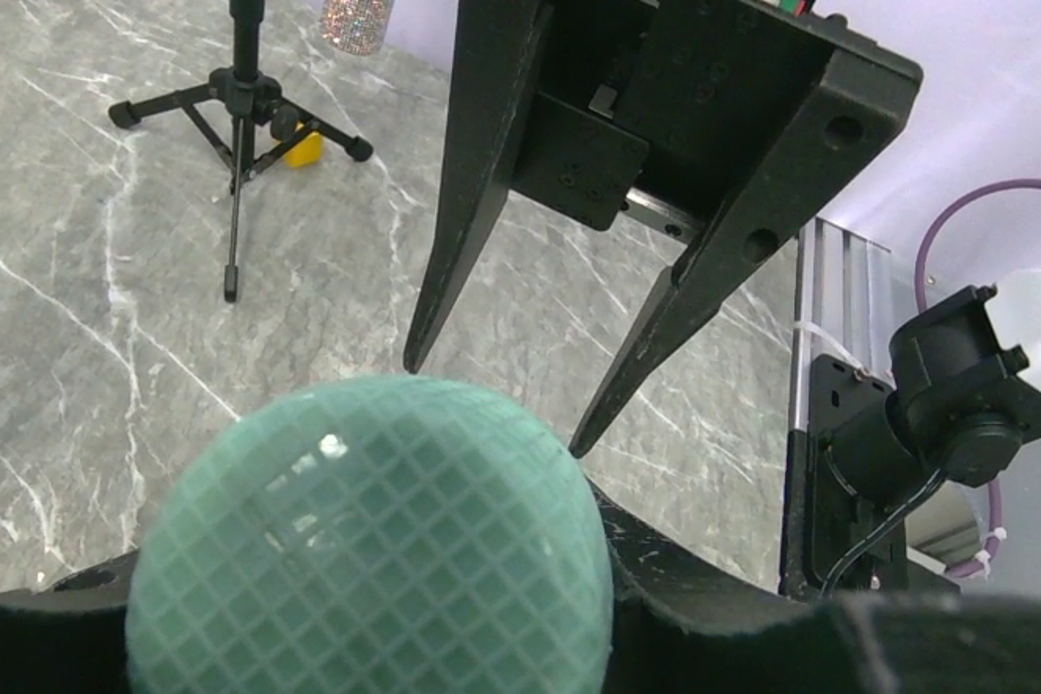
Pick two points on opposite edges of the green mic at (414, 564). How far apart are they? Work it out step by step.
Real size ≈ 5.2 cm
Endpoints: (138, 564), (608, 564)
Size in pixels = 608 - 138 = 470 px
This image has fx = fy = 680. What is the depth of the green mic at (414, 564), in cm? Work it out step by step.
Depth = focal length · real size / size in pixels = 680 · 5.2 / 470 = 7.5 cm
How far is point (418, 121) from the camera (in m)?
0.57
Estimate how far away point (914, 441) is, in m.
0.40
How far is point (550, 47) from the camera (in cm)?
18.4
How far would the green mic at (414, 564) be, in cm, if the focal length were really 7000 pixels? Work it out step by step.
Depth = focal length · real size / size in pixels = 7000 · 5.2 / 470 = 77.4 cm
